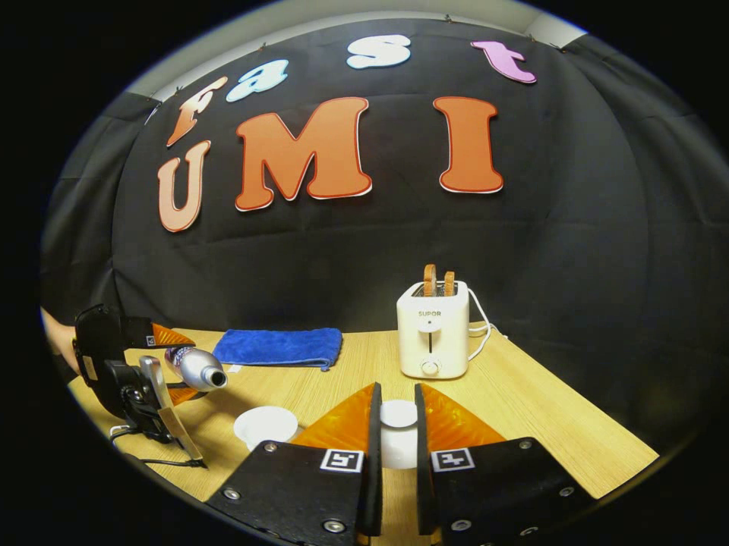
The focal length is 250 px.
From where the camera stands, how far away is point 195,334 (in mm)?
660

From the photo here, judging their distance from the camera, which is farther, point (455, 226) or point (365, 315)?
point (365, 315)

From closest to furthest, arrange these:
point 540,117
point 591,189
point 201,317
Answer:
1. point 591,189
2. point 540,117
3. point 201,317

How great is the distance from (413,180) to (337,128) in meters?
0.24

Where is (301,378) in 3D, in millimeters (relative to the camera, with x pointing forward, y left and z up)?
(423, 130, -230)

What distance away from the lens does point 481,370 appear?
0.36 meters

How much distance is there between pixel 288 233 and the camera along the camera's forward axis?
1.907 feet

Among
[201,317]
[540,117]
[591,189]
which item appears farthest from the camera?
[201,317]

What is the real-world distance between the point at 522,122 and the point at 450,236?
414 mm

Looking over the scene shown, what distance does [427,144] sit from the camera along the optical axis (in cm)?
47.1

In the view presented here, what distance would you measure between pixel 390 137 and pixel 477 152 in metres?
0.20

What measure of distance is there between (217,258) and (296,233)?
27.3 cm

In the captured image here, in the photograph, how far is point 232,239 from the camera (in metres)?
0.60

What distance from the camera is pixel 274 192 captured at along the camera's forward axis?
556 millimetres

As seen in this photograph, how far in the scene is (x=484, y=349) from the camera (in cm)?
44.0

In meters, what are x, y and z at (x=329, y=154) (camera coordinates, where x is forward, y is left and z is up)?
(0.509, 0.092, 0.318)

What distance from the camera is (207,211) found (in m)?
0.58

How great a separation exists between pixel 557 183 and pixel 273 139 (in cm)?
73.8

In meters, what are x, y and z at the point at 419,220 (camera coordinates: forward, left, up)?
(0.537, -0.125, 0.139)

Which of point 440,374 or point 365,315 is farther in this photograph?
point 365,315

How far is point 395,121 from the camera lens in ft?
1.52

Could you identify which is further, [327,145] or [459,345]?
[327,145]

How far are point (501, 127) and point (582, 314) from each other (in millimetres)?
558
